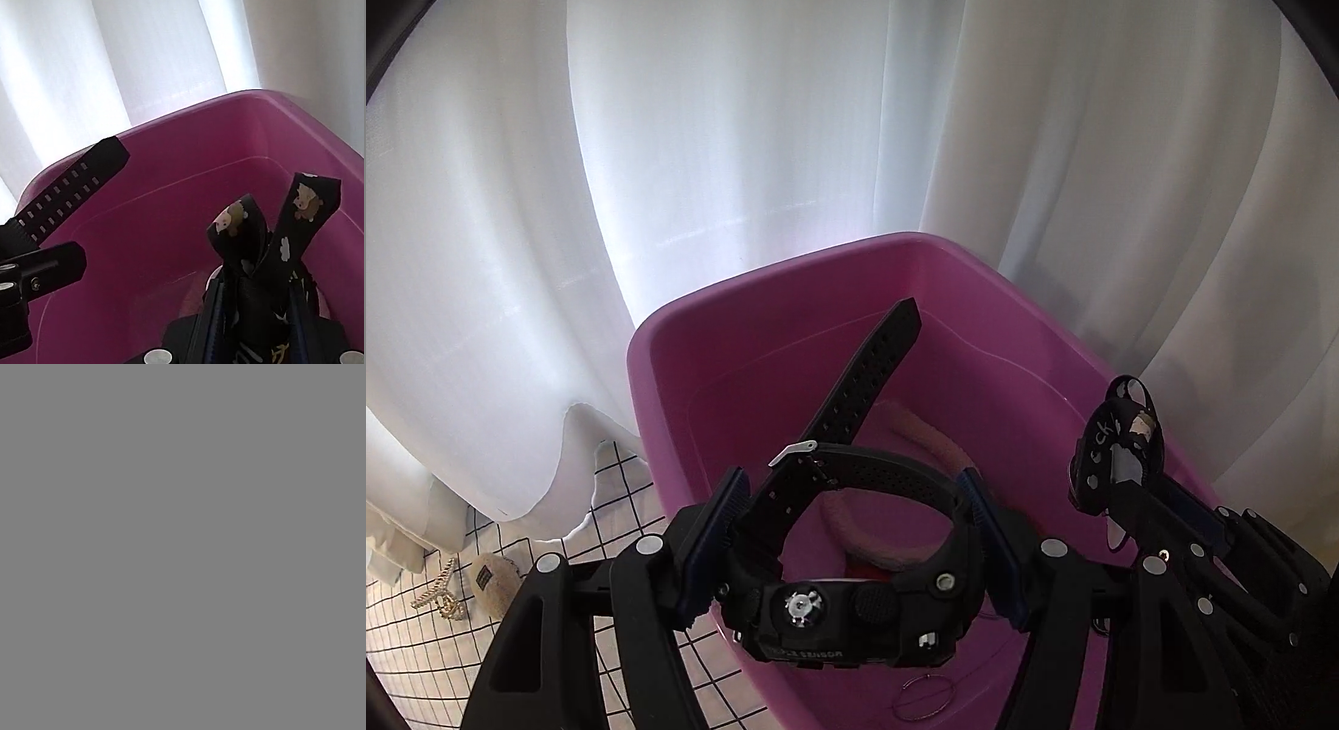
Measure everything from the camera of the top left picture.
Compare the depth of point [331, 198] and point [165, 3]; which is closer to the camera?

Point [331, 198].

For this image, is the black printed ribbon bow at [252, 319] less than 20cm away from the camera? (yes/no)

Yes.

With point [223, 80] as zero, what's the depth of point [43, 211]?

-15.4cm.

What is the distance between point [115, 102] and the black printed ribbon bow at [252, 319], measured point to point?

30.5cm.

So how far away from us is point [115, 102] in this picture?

36.7cm.

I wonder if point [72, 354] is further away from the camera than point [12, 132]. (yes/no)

No.

